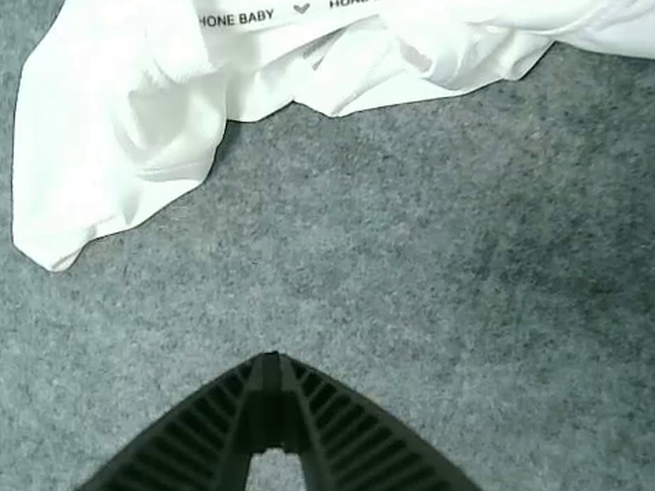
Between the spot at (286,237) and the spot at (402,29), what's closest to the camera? The spot at (402,29)
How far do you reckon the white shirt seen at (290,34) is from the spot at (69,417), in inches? 7.1 in
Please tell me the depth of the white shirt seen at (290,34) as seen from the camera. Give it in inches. 8.8 in
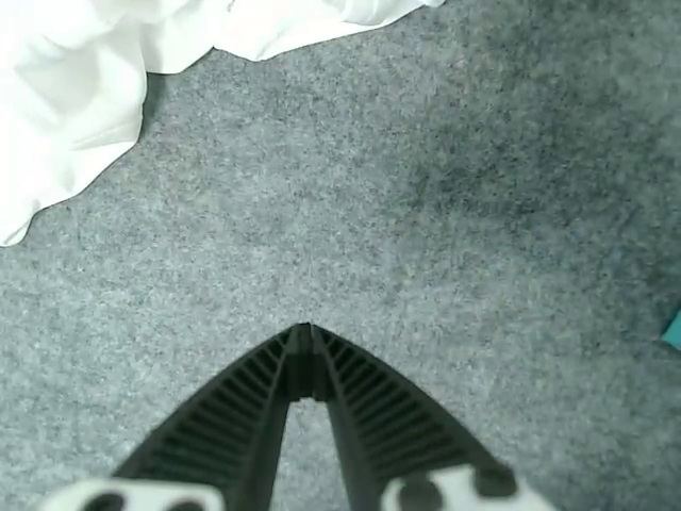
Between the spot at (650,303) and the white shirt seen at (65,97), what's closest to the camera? The white shirt seen at (65,97)
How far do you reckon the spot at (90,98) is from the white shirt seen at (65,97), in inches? 0.3 in
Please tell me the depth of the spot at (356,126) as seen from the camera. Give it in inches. 7.6 in
